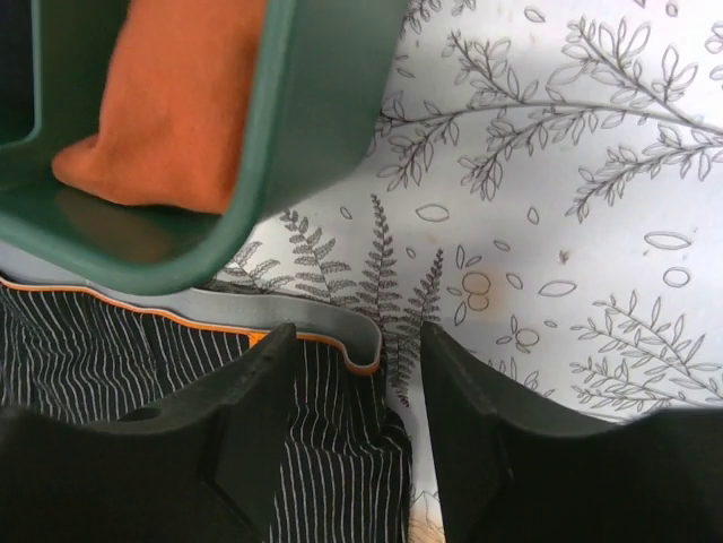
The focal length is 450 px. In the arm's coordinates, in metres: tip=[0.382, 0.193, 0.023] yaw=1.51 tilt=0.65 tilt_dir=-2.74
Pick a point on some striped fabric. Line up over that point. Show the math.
Striped fabric: pixel (84, 359)
Going straight down, the gripper lands at: (368, 320)
Gap right in the image ≈ -0.141 m
Gap up in the image ≈ -0.038 m
Image right, in the arm's axes = (cos(yaw), sin(yaw)) = (cos(1.51), sin(1.51)) = (0.061, 0.998)
Image up, in the arm's axes = (-sin(yaw), cos(yaw)) = (-0.998, 0.061)
Move = gap right × image right + gap up × image up = -0.141 × (0.061, 0.998) + (-0.038) × (-0.998, 0.061) = (0.029, -0.143) m
Goal = tip + move = (0.382, 0.193) + (0.029, -0.143) = (0.411, 0.050) m
Length of the move = √(0.029² + (-0.143)²) = 0.146 m
Lined up to begin with (within 0.02 m)? 0.146 ≥ 0.02, so no
